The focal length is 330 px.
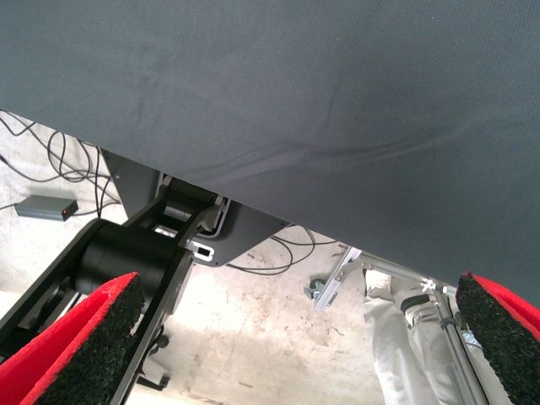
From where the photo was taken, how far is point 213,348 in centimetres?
188.2

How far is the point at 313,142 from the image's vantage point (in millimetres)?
222

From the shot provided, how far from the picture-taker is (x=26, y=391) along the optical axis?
0.197ft

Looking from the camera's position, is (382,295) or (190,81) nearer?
(190,81)

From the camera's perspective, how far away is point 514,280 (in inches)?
10.30

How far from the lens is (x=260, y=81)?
20.5 centimetres

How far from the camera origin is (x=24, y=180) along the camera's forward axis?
1335 millimetres

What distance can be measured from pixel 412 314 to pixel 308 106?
1.318 meters

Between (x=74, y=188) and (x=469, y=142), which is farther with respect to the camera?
(x=74, y=188)

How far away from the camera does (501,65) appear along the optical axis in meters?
0.185

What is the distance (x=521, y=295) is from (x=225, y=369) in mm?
1997

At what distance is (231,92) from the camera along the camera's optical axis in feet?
0.689

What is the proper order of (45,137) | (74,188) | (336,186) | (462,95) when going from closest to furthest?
(462,95) < (336,186) < (45,137) < (74,188)

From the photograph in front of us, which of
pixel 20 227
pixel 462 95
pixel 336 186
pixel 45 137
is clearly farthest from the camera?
pixel 20 227

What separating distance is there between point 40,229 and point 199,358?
112.0 cm

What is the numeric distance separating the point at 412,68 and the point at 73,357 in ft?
0.687

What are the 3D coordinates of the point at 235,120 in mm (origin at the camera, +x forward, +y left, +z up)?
(220, 24, 60)

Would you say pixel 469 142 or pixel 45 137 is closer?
pixel 469 142

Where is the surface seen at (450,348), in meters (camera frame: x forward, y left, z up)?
(1.050, -0.583, -0.456)

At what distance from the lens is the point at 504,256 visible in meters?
0.251

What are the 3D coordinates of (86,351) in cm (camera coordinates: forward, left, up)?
(6.8, 3.9, -3.0)

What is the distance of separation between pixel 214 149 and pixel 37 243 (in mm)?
1652

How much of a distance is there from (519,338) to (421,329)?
1.351m
